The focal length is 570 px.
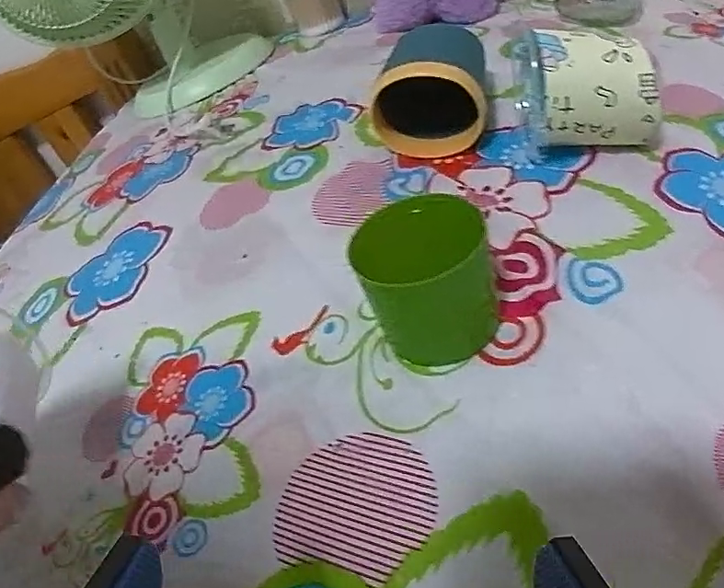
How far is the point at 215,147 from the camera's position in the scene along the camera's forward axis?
0.439 m

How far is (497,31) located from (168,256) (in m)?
0.341

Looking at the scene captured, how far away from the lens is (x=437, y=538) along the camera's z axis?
166 mm

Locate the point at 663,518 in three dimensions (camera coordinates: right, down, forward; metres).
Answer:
(0.094, 0.065, 0.147)

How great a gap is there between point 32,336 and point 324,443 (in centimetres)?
24.8

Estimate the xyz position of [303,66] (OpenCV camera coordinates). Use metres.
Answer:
(-0.055, -0.226, 0.525)

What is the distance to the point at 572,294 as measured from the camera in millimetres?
222

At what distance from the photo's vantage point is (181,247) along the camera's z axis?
1.115ft

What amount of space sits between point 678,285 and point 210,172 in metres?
0.324

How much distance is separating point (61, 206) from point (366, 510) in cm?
44.9

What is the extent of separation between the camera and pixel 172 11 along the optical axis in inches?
21.60

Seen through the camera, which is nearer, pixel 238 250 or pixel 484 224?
pixel 484 224

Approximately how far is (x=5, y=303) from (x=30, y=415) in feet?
0.830

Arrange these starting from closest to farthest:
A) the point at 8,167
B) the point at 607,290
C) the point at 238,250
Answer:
the point at 607,290
the point at 238,250
the point at 8,167

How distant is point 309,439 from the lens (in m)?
0.209

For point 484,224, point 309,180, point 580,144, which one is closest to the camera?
point 484,224

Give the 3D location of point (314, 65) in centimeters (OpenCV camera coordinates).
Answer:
(-4.4, -22.1, 51.4)

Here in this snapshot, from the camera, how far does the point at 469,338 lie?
0.209 meters

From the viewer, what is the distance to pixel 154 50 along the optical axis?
697mm

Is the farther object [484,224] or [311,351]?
[311,351]

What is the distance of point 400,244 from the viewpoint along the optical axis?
0.227m

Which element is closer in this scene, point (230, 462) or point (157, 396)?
point (230, 462)

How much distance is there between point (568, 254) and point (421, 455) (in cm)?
11.3
